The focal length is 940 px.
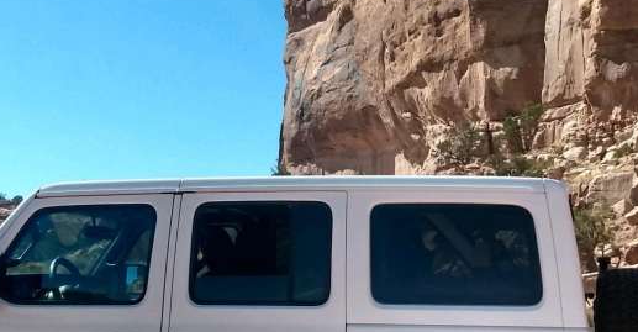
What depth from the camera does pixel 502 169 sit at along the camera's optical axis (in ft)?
111

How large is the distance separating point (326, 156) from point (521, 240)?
4853cm

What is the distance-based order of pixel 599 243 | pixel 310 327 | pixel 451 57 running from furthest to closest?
pixel 451 57
pixel 599 243
pixel 310 327

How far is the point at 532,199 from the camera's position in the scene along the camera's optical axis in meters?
4.32

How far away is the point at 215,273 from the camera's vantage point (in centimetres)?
450

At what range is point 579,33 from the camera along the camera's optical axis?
35518 mm

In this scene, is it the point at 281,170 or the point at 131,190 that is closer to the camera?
the point at 131,190

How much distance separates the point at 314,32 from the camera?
2255 inches

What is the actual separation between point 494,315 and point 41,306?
7.16 feet

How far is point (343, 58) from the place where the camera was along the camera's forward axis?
5164cm

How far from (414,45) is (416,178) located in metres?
39.7

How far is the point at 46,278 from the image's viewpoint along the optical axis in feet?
15.5

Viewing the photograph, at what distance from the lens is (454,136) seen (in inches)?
1613

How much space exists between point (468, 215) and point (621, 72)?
102 ft

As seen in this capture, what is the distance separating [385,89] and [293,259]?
42.4m

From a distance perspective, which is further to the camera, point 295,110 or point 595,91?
point 295,110

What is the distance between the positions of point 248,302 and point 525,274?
4.21 ft

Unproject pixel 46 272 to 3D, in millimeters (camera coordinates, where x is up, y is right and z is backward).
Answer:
(-543, -1391, -4799)

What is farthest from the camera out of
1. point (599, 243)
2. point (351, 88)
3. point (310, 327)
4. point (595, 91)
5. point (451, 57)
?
point (351, 88)

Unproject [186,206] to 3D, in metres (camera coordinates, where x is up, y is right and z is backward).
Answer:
(-0.20, -0.65, -4.62)

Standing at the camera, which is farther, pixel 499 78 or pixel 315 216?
pixel 499 78

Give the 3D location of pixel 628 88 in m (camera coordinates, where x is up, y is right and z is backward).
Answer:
(2.77, 11.08, -33.33)

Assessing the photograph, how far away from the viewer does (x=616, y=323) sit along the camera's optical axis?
436cm
